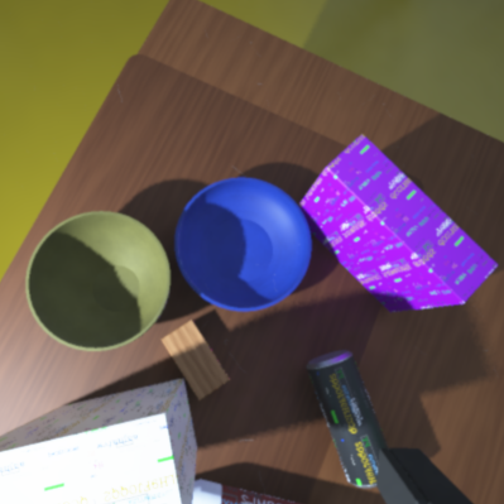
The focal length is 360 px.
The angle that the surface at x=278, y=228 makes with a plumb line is 62 degrees.
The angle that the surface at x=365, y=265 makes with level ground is 90 degrees.
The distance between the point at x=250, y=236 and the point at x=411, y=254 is 18.6cm.
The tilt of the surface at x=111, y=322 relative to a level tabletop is 43 degrees.
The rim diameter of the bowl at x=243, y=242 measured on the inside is 14.9cm.
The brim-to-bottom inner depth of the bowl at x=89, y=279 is 7.2cm.
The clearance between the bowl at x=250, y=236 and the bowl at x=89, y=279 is 1.4cm.
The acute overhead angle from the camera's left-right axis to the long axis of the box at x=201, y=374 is 56 degrees.
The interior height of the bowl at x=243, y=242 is 3.7cm.
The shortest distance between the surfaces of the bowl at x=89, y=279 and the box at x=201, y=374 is 2.4cm.
